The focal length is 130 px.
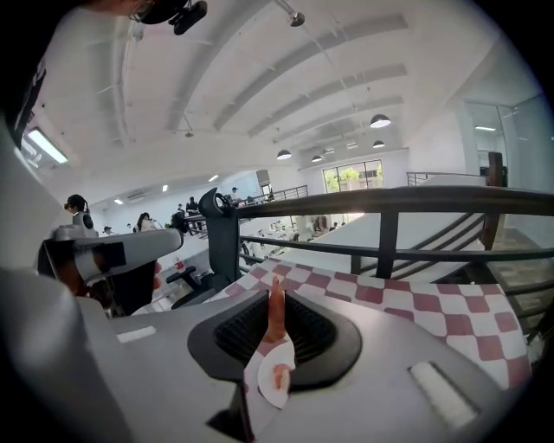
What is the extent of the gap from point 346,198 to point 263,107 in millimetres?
4359

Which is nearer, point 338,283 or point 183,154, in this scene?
point 338,283

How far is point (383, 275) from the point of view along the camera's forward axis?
380 mm

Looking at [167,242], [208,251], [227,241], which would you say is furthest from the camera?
[208,251]

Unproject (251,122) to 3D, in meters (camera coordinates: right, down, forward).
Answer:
(-0.853, -3.478, 3.747)

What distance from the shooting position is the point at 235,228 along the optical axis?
2.019ft

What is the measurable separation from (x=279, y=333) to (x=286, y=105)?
4.843 m

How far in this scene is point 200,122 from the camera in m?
2.887

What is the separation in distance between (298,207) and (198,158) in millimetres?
4328

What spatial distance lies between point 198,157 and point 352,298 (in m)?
4.698

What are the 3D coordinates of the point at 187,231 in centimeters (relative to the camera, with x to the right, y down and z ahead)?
(-163.1, 11.9, 213.3)

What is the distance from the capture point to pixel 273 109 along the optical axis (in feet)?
10.777

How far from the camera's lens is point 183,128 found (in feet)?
8.908

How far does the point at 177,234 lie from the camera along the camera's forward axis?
0.398ft

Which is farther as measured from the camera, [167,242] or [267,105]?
[267,105]

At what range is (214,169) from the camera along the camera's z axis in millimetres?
3879

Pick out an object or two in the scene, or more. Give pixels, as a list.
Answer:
- shrimp (280, 374)
- plate (262, 386)

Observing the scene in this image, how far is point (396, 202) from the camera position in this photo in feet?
1.000
